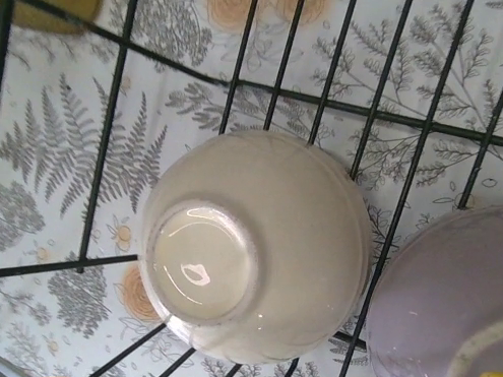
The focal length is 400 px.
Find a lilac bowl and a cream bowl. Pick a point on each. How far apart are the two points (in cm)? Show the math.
Lilac bowl: pixel (488, 292), depth ~ 12.3 cm
Cream bowl: pixel (255, 254), depth ~ 14.3 cm
Difference across the image ~ 7.4 cm
Depth difference = 14.3 - 12.3 = 2.0 cm
Straight-line distance = sqrt(difference across the image**2 + depth difference**2) = sqrt(7.4**2 + 2.0**2) = 7.7 cm
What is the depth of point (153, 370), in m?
0.273
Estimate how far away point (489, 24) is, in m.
0.187
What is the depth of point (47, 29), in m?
0.252
